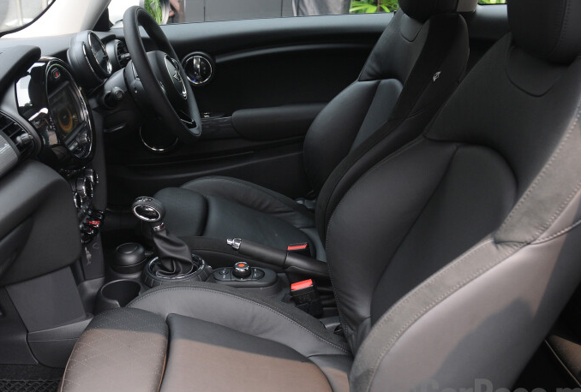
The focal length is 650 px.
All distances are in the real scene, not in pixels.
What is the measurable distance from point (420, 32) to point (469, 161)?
69 cm

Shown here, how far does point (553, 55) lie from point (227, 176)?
1.52 metres

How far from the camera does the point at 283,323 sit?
4.41 feet

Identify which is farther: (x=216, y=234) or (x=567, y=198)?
(x=216, y=234)

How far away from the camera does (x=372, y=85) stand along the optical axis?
204 cm

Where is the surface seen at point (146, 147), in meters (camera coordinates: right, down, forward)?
(-0.53, -0.18, 2.35)

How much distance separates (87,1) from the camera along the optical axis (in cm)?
205

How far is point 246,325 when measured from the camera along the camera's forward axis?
1339 millimetres

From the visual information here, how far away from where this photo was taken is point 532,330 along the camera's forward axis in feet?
3.03

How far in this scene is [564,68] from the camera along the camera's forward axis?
996 millimetres

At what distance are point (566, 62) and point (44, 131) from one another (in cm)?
99

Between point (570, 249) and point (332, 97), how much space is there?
188 cm

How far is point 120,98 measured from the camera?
190 cm

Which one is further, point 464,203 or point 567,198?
point 464,203

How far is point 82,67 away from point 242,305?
0.85 meters

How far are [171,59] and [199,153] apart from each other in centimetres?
58

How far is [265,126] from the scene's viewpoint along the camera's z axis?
2528 mm

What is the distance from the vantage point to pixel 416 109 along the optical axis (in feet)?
5.19

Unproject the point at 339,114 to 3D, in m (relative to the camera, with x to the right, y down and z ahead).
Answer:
(0.16, -0.26, 2.10)

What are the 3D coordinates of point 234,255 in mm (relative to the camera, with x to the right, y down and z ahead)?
(-148, 156, 1705)

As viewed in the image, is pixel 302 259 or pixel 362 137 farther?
pixel 362 137

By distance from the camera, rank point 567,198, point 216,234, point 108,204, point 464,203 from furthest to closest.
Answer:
point 108,204 → point 216,234 → point 464,203 → point 567,198

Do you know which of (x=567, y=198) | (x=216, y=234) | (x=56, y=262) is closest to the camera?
(x=567, y=198)
